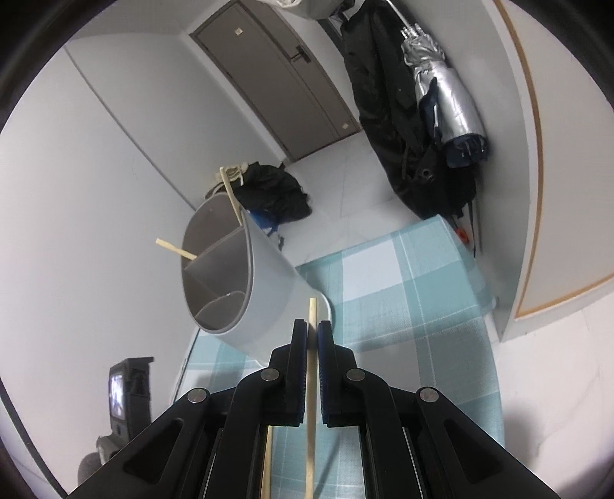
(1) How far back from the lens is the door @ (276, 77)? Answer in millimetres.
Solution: 1756 millimetres
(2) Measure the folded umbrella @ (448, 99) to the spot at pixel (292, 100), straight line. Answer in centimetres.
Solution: 228.7 centimetres
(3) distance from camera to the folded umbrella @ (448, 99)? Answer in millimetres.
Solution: 213 millimetres
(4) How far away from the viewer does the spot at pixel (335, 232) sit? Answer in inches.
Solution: 45.5 inches
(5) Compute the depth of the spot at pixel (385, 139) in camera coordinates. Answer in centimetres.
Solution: 35.0 centimetres
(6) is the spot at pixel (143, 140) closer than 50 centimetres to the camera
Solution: No
